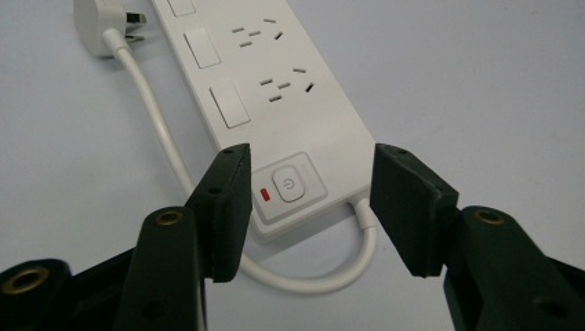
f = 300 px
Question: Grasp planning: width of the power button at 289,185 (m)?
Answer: Something like 0.014 m.

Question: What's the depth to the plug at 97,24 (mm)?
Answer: The camera is 176 mm from the plug at 97,24.

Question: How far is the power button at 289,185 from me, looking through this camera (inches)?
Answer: Roughly 6.2 in from the viewpoint.

